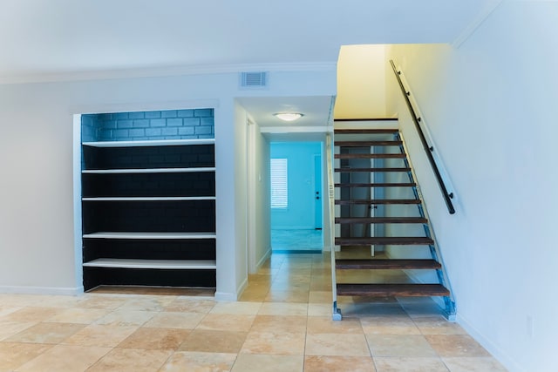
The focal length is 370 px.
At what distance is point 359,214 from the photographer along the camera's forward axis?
7.05 meters

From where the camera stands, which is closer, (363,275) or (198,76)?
(198,76)

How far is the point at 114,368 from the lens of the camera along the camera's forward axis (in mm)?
2352

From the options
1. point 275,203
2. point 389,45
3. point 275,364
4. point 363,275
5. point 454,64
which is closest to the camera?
point 275,364

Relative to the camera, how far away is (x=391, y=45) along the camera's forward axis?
5.72 meters

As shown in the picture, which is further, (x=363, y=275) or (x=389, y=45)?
(x=389, y=45)

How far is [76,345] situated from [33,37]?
2.43 m

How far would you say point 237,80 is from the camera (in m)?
3.70

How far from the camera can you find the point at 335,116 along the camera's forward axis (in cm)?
625

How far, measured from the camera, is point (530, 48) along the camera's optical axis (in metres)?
2.10

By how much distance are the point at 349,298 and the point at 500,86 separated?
7.80 feet

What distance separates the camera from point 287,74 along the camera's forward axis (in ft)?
12.0

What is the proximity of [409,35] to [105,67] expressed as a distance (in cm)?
290

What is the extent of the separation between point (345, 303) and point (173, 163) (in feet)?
8.19

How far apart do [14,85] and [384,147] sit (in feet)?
16.9

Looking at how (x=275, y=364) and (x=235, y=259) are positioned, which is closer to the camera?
(x=275, y=364)

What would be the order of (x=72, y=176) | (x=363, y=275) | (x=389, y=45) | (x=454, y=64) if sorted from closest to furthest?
(x=454, y=64) < (x=72, y=176) < (x=363, y=275) < (x=389, y=45)

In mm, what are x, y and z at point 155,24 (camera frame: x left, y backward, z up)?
(917, -2713, 1198)

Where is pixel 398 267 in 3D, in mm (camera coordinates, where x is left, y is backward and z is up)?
(-1104, -3363, -755)

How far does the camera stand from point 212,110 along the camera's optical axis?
4.21 m

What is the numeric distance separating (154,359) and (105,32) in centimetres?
246

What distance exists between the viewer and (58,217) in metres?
3.97

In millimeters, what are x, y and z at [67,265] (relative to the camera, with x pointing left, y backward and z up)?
(2306, -3982, -865)
